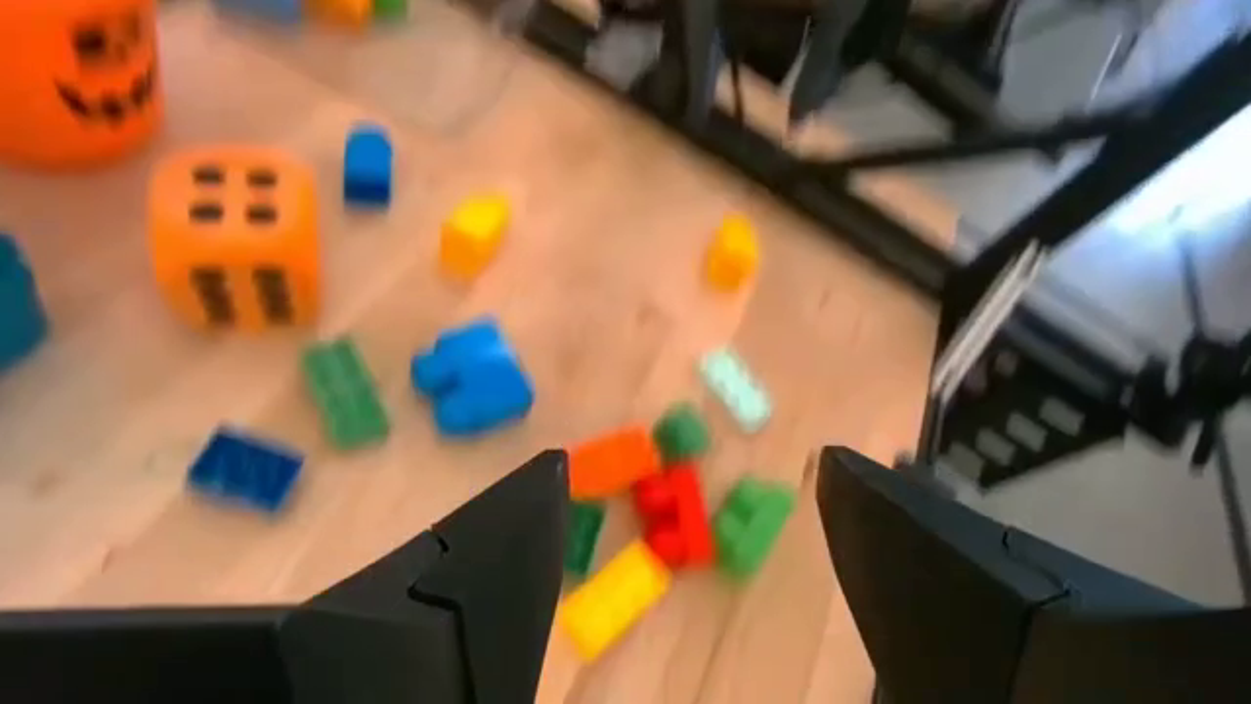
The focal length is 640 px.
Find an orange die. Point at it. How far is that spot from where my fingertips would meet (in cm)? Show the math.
Where the fingertips would meet: pixel (689, 469), depth ≈ 11.0 cm
Orange die: pixel (237, 241), depth ≈ 32.9 cm
Forward = object depth - fingertip depth = 32.9 - 11.0 = 21.9 cm
Right of the fingertips ≈ -21.6 cm
Down from the fingertips ≈ -8.0 cm
Distance = √(forward² + right² + down²) = √(21.9² + (-21.6)² + (-8.0)²) = 31.8 cm
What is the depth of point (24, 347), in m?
0.331
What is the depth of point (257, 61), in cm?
49.8
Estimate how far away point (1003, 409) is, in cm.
68.5
